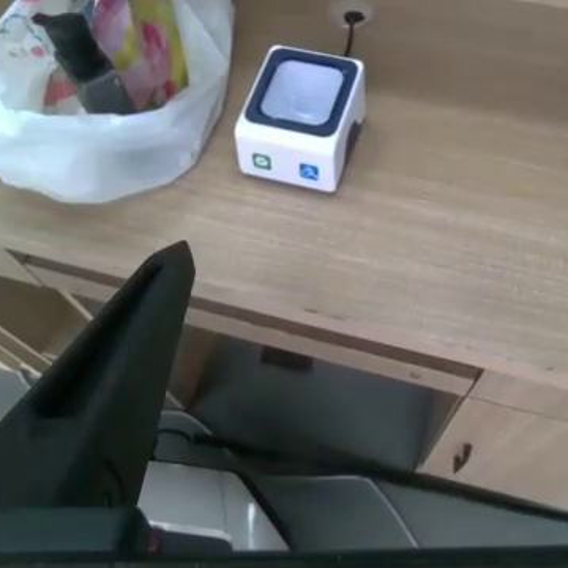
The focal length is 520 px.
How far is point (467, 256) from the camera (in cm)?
44.5
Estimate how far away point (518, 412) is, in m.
0.544
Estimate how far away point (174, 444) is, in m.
1.036
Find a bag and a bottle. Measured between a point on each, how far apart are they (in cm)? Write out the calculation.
Bag: pixel (87, 158), depth ≈ 43.0 cm
Bottle: pixel (104, 97), depth ≈ 42.4 cm
Offset in the image plane ≈ 5.3 cm
Depth offset = 43.0 - 42.4 = 0.6 cm
Distance = sqrt(offset in the image plane^2 + depth offset^2) = sqrt(5.3^2 + 0.6^2) = 5.3 cm
